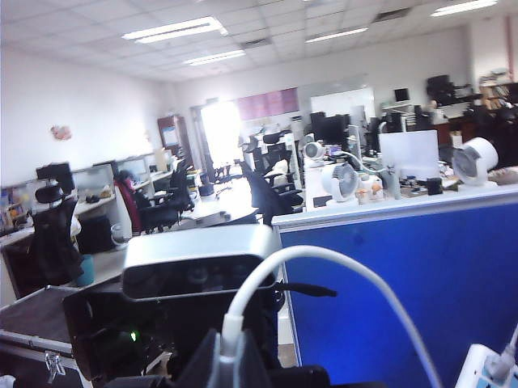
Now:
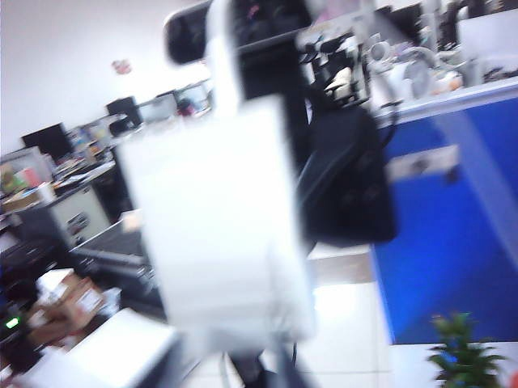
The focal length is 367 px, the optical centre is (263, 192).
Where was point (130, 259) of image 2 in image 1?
[33, 341]
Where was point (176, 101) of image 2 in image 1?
[113, 172]
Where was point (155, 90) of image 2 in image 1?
[93, 158]
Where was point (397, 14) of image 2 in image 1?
[329, 120]
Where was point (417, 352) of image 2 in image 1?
out of view
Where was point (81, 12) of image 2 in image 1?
[27, 76]
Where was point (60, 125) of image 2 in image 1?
out of view
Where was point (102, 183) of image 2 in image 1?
[15, 250]
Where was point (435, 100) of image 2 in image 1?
[356, 210]
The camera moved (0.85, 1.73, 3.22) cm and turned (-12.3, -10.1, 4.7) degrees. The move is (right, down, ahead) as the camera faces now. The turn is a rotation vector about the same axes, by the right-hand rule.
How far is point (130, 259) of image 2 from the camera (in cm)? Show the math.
Same point in image 1: (33, 341)
Lens distortion: small
With the camera's turn undone = (33, 341) rotated by (12.3, 10.1, -4.7) degrees = (133, 260)
Disparity in x = 133 - 130 = 3 px, too small to triangulate
Depth by eye ~ 196.9 cm
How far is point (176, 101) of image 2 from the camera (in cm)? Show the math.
Same point in image 1: (113, 172)
Lens distortion: small
With the camera's turn undone = (113, 172) rotated by (12.3, 10.1, -4.7) degrees = (177, 104)
Disparity in y = 104 - 101 = 3 px, too small to triangulate
Depth by eye ~ 475.6 cm
